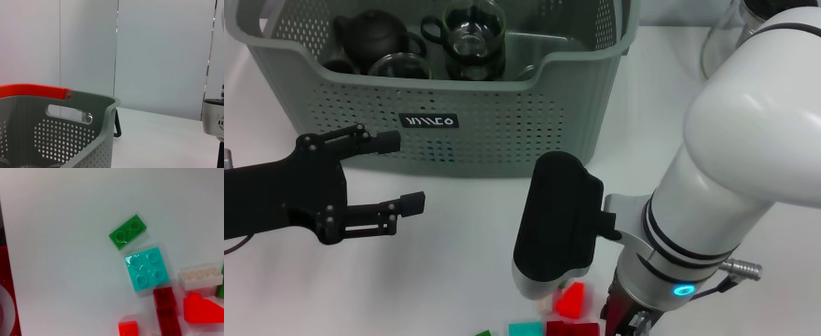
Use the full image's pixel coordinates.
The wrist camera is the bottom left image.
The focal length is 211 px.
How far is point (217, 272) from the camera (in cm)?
17.8
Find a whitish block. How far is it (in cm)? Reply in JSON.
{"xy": [200, 277], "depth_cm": 17.8}
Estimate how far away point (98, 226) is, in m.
0.196
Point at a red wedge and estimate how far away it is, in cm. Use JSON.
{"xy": [203, 309], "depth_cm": 17.4}
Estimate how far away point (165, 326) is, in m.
0.175
